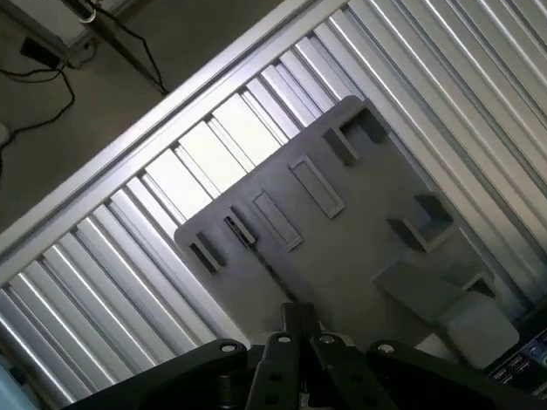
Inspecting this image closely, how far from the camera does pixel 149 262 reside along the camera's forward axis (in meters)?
0.31

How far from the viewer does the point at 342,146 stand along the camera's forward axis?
275 millimetres

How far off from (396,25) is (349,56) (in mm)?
53

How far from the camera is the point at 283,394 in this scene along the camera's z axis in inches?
2.96

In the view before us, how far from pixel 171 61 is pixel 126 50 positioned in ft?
2.47

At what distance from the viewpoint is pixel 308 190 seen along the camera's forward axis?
0.977 feet

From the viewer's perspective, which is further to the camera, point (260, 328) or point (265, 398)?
point (260, 328)

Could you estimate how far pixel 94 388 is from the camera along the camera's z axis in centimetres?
31.0

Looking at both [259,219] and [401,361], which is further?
[259,219]

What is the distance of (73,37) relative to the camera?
104.9 cm

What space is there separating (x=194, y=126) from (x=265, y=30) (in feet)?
0.36

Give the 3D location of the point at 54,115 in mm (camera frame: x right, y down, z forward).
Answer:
(-765, -313, 1187)

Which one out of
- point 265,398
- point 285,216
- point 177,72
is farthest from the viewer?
point 177,72

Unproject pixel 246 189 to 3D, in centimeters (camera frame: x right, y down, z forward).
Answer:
(-2.4, -1.3, 30.4)

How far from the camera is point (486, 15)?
318 millimetres

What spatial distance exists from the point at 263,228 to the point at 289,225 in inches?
0.95

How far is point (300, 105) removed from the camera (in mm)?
313
